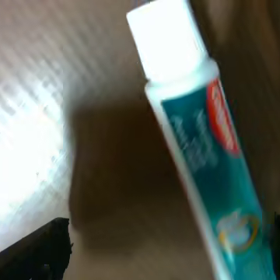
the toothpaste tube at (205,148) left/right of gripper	right
